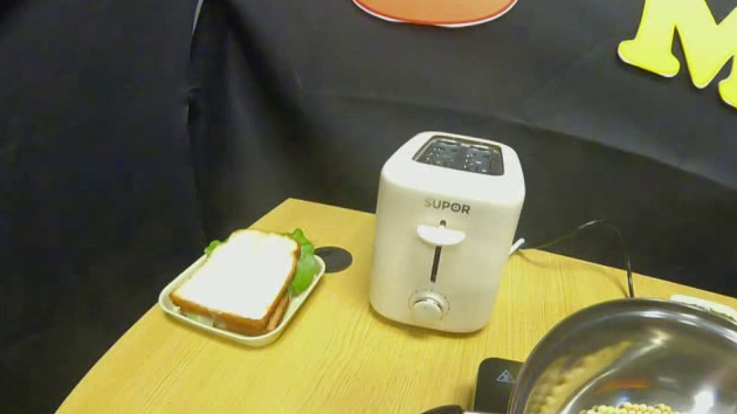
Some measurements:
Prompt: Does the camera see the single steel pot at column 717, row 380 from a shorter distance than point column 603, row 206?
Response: Yes.

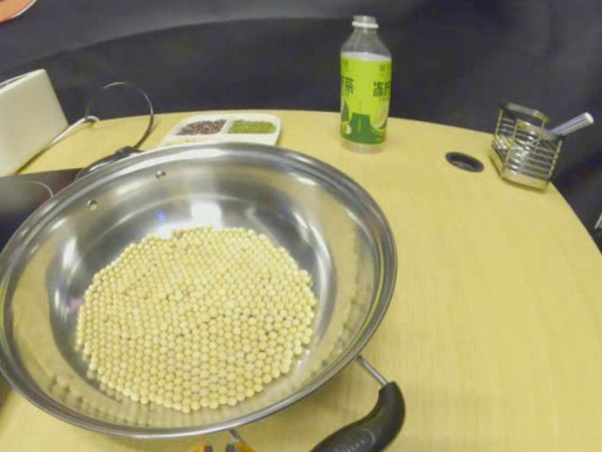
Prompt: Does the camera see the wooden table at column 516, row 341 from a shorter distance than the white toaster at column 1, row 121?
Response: Yes.

